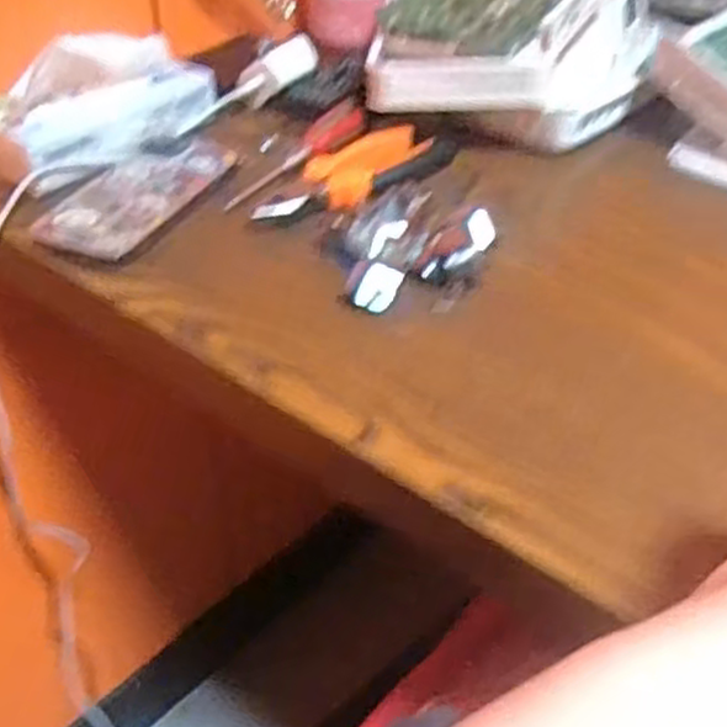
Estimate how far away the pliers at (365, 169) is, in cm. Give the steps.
Edge pixels: (255, 224), (447, 135)
Actual size parallel to the image plane ≈ 13.6 cm
Size in pixels = sqrt((447 - 255)^2 + (224 - 135)^2) = 212 px
Focal length ≈ 910 px
Depth = focal length * actual size / size in pixels = 910 * 13.6 / 212 = 58.4 cm
